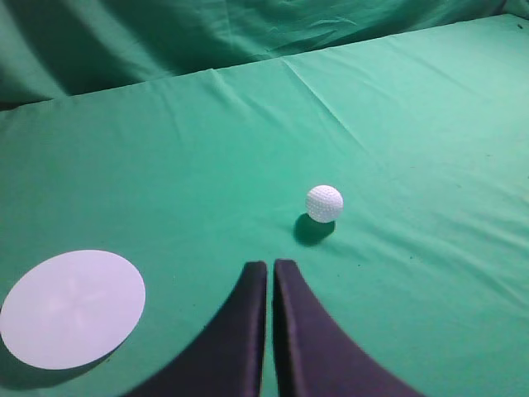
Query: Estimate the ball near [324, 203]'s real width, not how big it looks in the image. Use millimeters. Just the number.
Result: 37
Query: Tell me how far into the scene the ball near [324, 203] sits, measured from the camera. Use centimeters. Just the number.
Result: 41.6
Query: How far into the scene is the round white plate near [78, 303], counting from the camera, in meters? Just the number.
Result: 0.369
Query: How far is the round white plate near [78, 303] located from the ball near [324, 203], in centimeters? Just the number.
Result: 25.0
